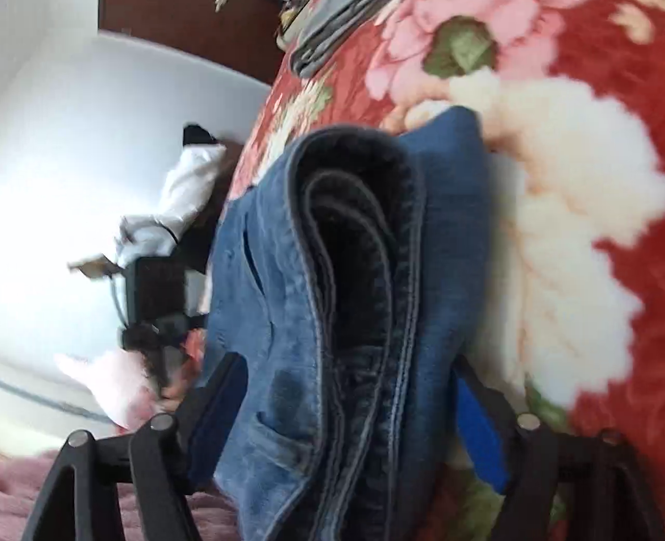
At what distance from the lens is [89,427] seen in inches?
48.90

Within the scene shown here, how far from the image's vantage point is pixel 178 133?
81.24 inches

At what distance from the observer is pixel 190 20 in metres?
1.66

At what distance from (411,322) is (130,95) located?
2741 millimetres

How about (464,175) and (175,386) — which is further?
(175,386)

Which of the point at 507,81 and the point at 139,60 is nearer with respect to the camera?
the point at 507,81

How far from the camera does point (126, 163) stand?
1.85 m

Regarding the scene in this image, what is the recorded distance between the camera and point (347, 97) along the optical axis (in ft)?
0.89

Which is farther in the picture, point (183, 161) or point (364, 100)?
point (183, 161)

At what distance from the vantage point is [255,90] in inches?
94.29

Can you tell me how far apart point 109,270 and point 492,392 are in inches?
62.03

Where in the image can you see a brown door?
[175, 8]

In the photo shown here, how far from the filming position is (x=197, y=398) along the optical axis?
0.09 meters

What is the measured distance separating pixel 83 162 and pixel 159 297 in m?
2.22

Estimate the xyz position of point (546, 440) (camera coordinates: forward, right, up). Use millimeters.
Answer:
(60, 55, -44)

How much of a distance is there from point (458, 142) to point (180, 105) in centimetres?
263.2

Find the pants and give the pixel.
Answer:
(341,295)

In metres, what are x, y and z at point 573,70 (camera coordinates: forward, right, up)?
(0.080, 0.095, 0.080)

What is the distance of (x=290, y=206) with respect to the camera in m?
0.11
